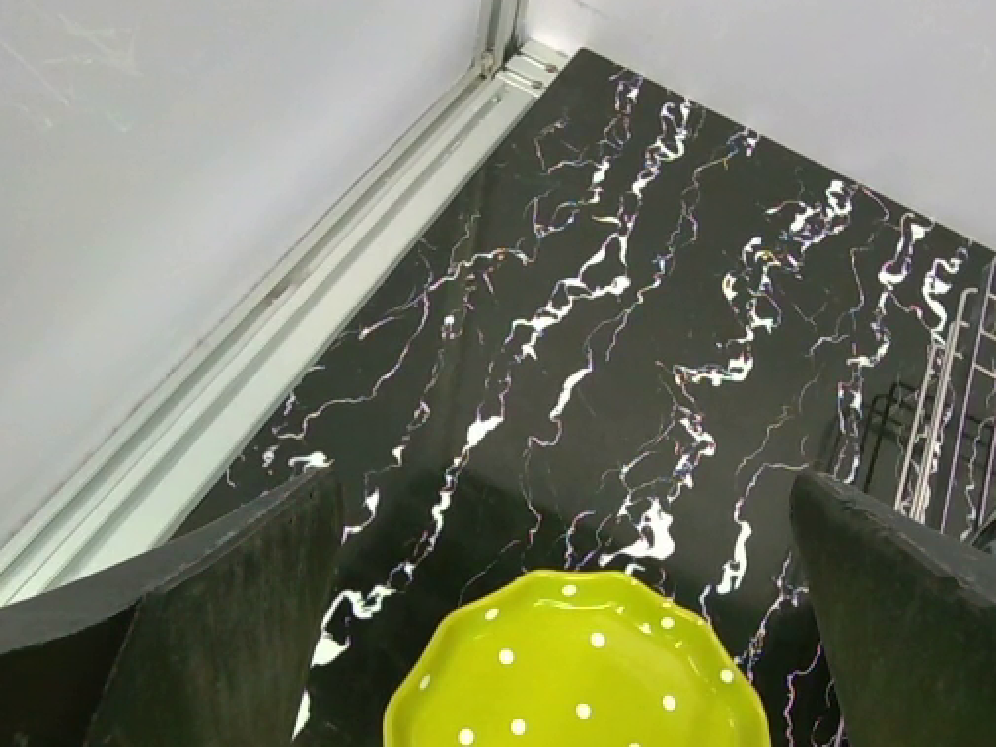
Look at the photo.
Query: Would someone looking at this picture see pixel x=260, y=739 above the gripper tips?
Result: no
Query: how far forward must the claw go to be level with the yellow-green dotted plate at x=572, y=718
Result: 4.2 cm
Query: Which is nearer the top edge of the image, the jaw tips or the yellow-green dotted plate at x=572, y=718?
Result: the jaw tips
